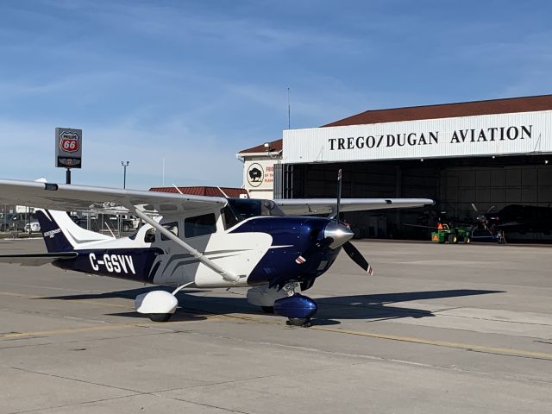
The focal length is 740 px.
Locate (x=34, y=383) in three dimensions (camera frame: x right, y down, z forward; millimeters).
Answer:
(-2282, 1669, 7035)

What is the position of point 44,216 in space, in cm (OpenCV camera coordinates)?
(-499, 21, 1602)

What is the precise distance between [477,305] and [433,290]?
3395 millimetres

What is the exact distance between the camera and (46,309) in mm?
13680

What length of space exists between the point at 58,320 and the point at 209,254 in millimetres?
2652

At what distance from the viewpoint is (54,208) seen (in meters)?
13.7

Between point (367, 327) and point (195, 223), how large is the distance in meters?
3.44

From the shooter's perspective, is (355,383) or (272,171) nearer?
(355,383)

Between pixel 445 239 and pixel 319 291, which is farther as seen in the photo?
pixel 445 239

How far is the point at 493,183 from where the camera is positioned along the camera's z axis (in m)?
60.2

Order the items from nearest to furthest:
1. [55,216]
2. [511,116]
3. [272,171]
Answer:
[55,216], [511,116], [272,171]

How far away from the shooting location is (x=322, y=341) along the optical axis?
33.1 ft

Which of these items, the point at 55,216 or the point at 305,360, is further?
the point at 55,216

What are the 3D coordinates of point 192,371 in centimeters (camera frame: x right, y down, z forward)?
(-87, 172, 778)

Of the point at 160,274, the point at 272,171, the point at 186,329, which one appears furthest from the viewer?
the point at 272,171

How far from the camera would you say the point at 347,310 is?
551 inches

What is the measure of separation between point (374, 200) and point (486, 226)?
117ft

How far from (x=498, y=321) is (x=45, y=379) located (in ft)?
26.5

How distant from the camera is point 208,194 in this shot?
5322cm

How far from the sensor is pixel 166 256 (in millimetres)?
13188

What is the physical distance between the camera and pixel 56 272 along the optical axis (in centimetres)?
2328

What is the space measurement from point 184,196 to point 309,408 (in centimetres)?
655

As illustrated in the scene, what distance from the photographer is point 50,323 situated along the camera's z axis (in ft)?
38.3
